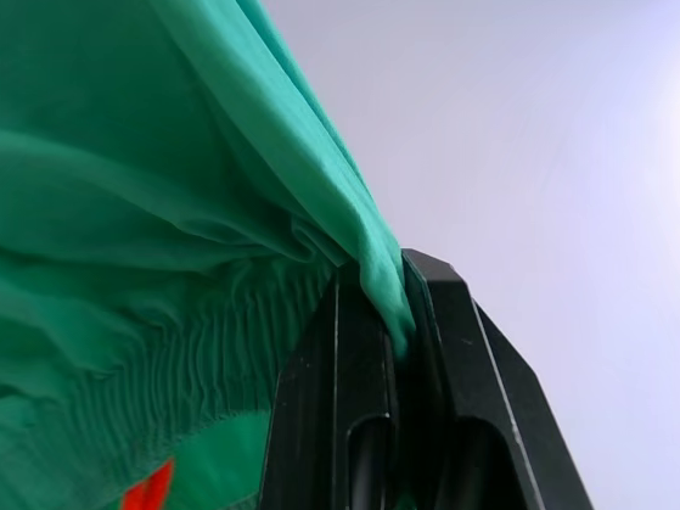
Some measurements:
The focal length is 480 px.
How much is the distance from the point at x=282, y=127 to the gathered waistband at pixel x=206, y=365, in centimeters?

5.6 cm

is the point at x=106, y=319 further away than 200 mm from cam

nope

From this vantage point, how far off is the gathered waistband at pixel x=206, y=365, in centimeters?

10.1 cm

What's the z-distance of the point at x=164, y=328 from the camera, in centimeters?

10.8 cm

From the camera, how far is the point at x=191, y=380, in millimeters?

102 mm

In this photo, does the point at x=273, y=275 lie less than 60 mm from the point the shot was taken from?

nope

